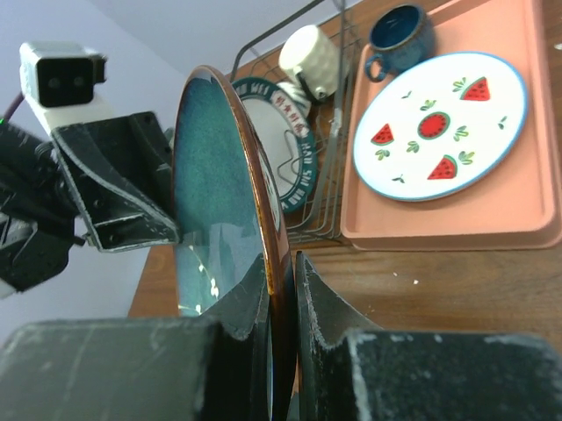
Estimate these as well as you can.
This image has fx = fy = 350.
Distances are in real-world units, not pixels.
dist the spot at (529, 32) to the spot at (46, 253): 55.9 centimeters
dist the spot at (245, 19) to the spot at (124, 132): 62.9 centimeters
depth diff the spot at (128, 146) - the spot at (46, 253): -5.3 centimeters
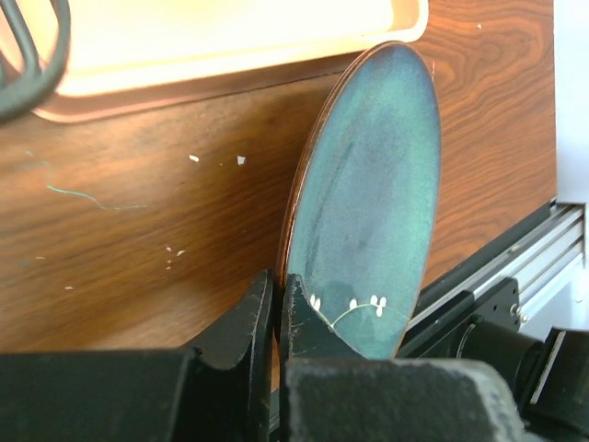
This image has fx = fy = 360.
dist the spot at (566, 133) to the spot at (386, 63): 42.5 centimeters
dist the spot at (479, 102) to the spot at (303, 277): 27.3 centimeters
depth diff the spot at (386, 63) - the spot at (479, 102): -15.7 centimeters
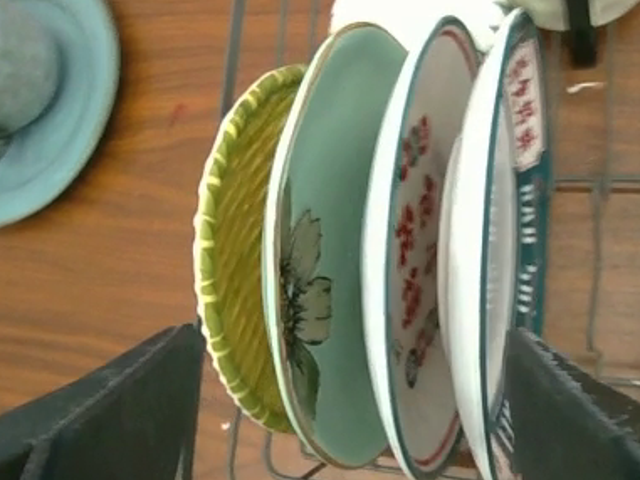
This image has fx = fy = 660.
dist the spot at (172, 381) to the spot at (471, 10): 28.0 centimeters
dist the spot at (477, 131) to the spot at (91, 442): 14.2 centimeters
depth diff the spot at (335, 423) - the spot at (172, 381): 13.8 centimeters
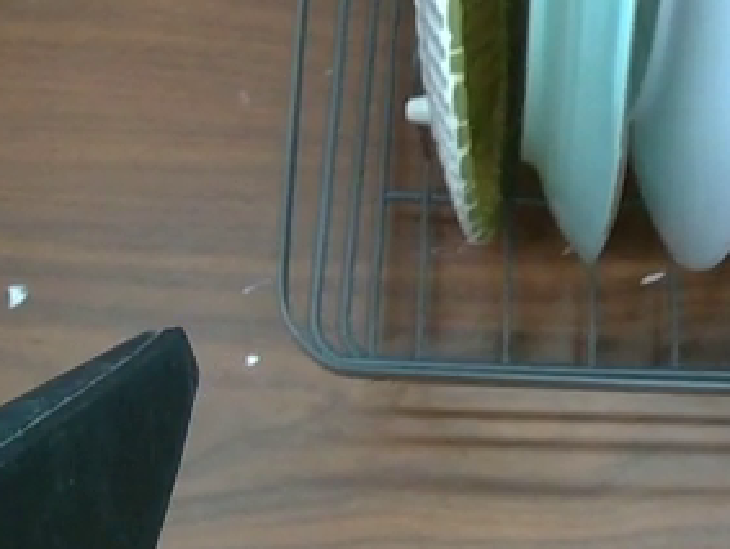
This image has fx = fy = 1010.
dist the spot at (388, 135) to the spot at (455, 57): 13.2 centimeters
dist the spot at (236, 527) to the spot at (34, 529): 25.7 centimeters
